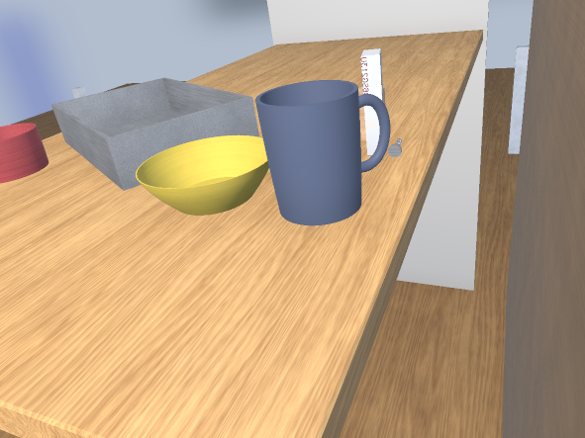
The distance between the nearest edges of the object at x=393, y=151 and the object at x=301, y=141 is 6.7cm.
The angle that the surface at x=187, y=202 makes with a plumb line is 34°.
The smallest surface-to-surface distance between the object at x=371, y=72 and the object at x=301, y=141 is 6.8cm.
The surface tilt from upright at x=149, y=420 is 90°.
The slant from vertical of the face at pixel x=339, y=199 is 3°.
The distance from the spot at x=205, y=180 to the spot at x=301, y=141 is 18.2cm.
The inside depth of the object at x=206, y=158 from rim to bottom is 3.8cm.
